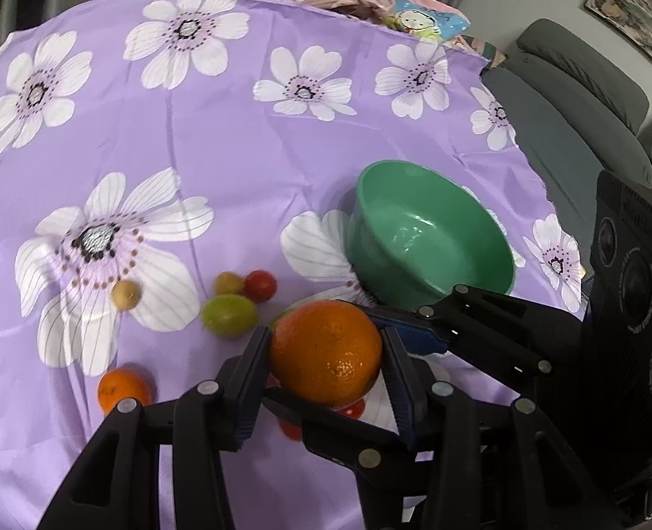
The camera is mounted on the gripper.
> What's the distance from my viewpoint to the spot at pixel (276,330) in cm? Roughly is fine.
11
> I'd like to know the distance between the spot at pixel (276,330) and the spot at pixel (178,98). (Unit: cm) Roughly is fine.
51
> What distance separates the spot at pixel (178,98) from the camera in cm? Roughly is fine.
40
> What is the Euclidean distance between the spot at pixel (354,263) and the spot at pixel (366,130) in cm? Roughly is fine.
37
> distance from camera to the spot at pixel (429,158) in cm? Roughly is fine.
58
